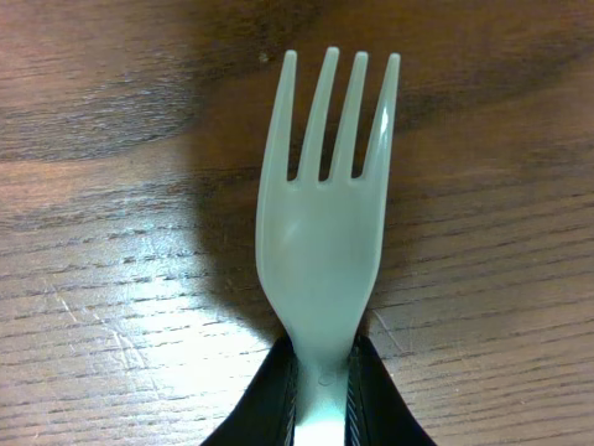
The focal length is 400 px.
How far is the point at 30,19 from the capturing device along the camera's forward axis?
7.2 centimetres

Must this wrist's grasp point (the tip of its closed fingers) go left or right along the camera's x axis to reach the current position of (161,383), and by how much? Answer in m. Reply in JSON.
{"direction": "left", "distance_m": 0.039}

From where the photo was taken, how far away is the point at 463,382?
10.2cm

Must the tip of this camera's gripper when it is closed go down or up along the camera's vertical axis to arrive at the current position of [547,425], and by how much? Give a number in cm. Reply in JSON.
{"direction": "down", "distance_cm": 2.2}

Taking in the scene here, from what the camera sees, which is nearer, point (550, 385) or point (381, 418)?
point (381, 418)

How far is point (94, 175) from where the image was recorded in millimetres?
83

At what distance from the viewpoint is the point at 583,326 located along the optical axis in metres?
0.094

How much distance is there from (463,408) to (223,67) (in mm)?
102

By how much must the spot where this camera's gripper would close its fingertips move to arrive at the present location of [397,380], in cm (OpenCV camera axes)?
(2.1, 0.6, 0.7)

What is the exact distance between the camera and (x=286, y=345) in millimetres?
92

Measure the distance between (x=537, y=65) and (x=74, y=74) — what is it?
0.282 ft

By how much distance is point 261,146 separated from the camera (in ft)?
0.261

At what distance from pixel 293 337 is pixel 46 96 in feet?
0.229

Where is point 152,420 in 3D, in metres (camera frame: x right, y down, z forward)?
(-0.038, 0.052, 0.109)

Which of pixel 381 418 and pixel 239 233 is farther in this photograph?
pixel 239 233

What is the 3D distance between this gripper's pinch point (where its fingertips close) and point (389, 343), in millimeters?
18

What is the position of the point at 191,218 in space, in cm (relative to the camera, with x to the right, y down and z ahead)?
(-2.2, -0.1, 8.6)

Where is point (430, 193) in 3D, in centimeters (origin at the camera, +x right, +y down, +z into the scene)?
(2.8, -0.6, 8.2)

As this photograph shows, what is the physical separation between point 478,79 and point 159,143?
0.063 m

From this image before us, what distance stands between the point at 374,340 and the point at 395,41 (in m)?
0.066

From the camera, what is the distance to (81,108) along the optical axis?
0.078m

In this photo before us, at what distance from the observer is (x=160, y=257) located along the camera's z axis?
9.0cm

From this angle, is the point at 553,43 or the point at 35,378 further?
the point at 35,378

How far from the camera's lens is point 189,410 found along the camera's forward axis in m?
0.107

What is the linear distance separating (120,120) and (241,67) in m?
0.026
